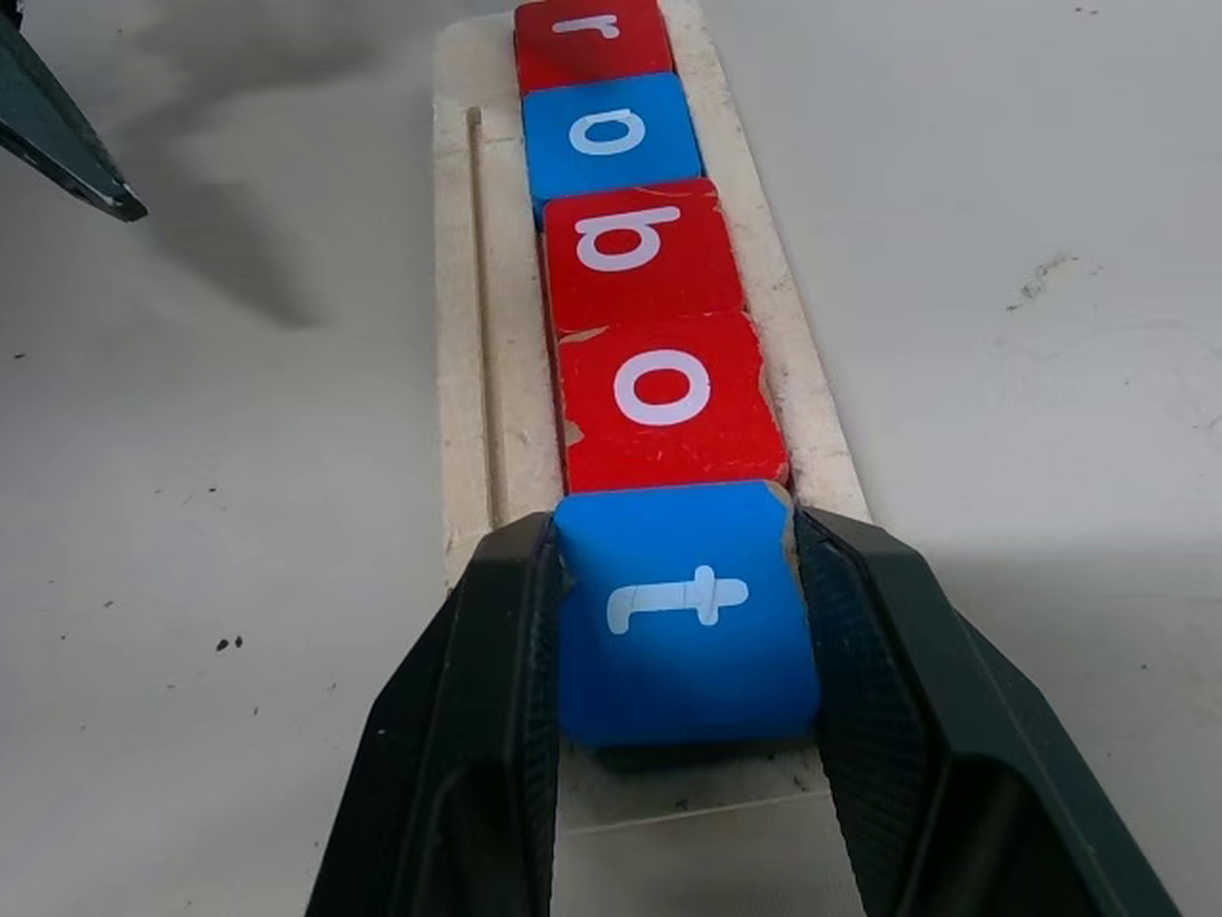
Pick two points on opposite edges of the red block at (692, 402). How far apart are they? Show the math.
Actual size ≈ 2.9 cm
Edges: (564, 413), (765, 396)
Size in the image = √((765 - 564)² + (413 - 396)²) = 202 px
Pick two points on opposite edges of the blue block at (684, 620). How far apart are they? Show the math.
Actual size ≈ 3.0 cm
Edges: (678, 487), (691, 741)
Size in the image = √((691 - 678)² + (741 - 487)²) = 254 px
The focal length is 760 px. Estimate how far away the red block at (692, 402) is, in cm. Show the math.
Distance from the camera = focal length × actual size / size in the image = 760 × 2.9 / 202 = 10.9 cm
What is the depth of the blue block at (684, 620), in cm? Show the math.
Distance from the camera = focal length × actual size / size in the image = 760 × 3.0 / 254 = 9.0 cm
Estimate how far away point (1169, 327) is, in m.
0.122
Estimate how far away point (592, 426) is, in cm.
10.9
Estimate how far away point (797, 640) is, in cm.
8.5
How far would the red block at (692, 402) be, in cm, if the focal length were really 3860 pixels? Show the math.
Distance from the camera = focal length × actual size / size in the image = 3860 × 2.9 / 202 = 55.4 cm
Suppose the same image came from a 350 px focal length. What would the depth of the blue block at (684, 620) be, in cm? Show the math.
Distance from the camera = focal length × actual size / size in the image = 350 × 3.0 / 254 = 4.1 cm
